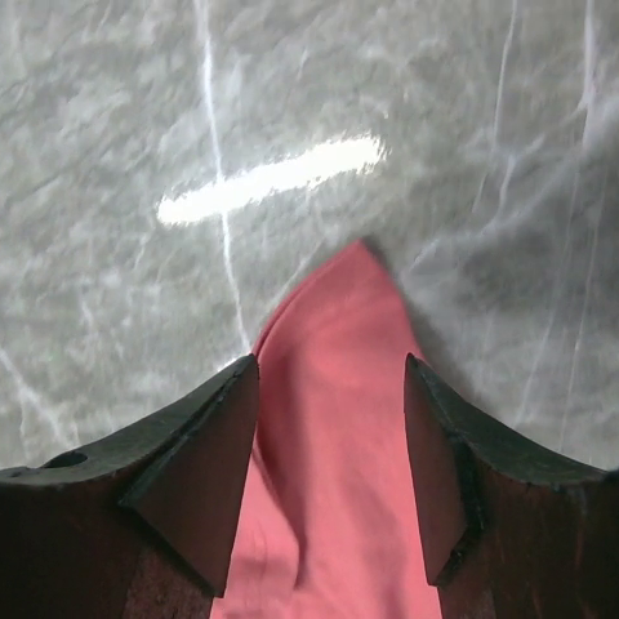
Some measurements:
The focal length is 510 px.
(1) What's the fingertip-to-target distance if the target is the salmon-pink cloth at 326,548?
A) 25.5 cm B) 5.6 cm C) 11.9 cm D) 2.6 cm
Solution: C
